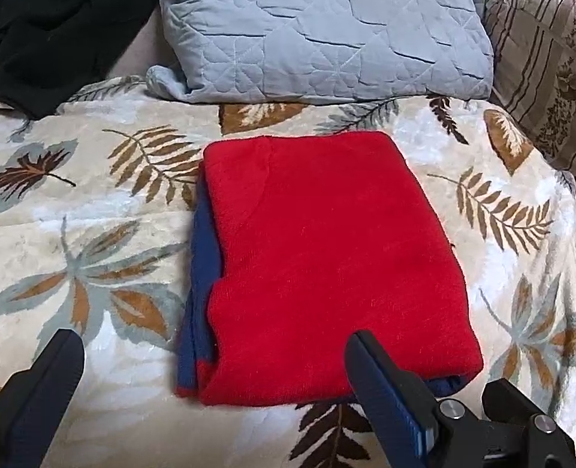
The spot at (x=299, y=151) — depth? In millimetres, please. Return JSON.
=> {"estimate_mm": 336}
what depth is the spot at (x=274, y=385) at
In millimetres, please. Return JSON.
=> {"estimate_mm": 188}
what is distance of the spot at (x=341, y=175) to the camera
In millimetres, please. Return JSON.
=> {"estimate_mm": 315}
